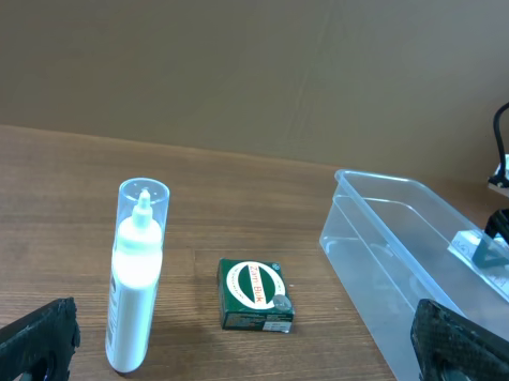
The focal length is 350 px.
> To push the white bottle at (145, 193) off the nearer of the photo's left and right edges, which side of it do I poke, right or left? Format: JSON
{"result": "right"}
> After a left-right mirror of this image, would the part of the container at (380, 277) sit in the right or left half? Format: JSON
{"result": "left"}
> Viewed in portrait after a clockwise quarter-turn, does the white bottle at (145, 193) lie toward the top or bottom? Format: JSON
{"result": "top"}
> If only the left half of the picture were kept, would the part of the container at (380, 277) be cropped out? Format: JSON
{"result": "yes"}
